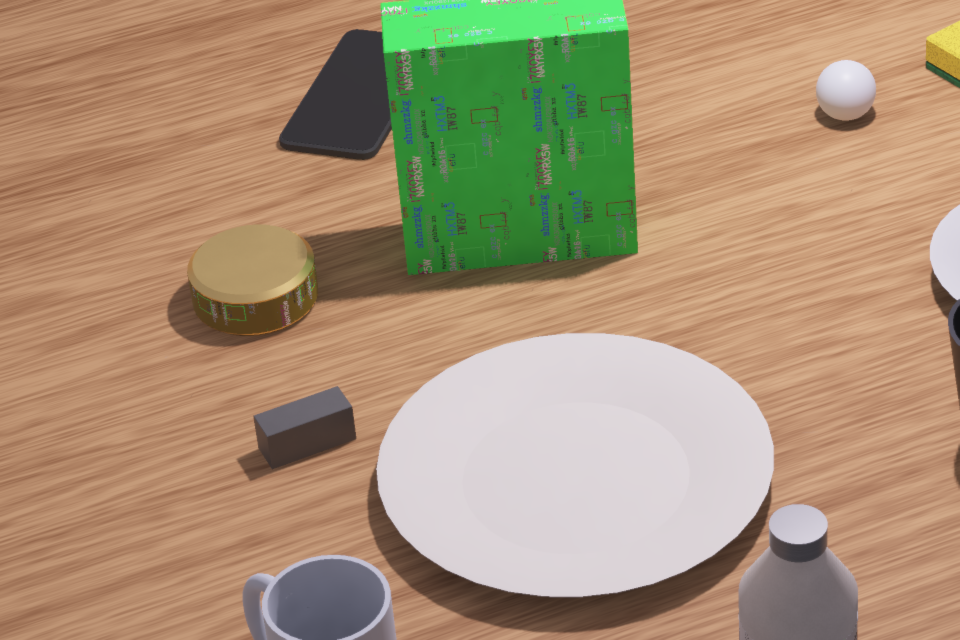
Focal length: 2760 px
[request] Can you tell how far the spot at (705,557) is from the camera?
(A) 2.0 feet
(B) 5.3 feet
(C) 3.2 feet
[reply] B
[request] So how far away from us is the spot at (455,533) in this picture?
(A) 5.4 feet
(B) 8.6 feet
(C) 3.4 feet
[reply] A
[request] For this image, determine the depth of the ball at (846,90).
(A) 6.4 feet
(B) 13.0 feet
[reply] A
[request] quick q: the can at (253,280) farther from cam than the bottle at (798,584)?
(A) Yes
(B) No
[reply] A
[request] Is the spot at (562,400) nearer the camera than the phone at (344,102) is?
(A) Yes
(B) No
[reply] A
[request] The spot at (189,197) vs the spot at (352,599): how much deeper into the scene is the first?
(A) 1.4 feet
(B) 2.1 feet
[reply] A
[request] Which would the camera see as farther away: the spot at (362,54) or the spot at (755,545)?
(A) the spot at (755,545)
(B) the spot at (362,54)
[reply] B
